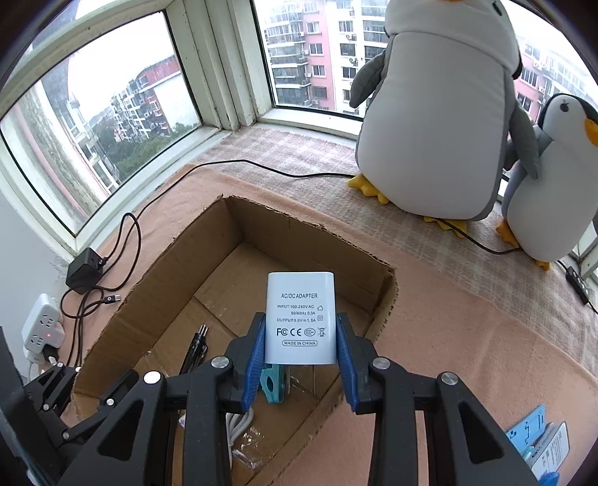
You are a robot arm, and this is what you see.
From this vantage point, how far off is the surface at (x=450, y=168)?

0.167 m

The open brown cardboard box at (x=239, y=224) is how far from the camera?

0.220 m

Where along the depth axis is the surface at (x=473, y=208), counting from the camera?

0.188 m

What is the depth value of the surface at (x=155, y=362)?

0.176 m

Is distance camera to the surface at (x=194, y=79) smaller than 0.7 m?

Yes

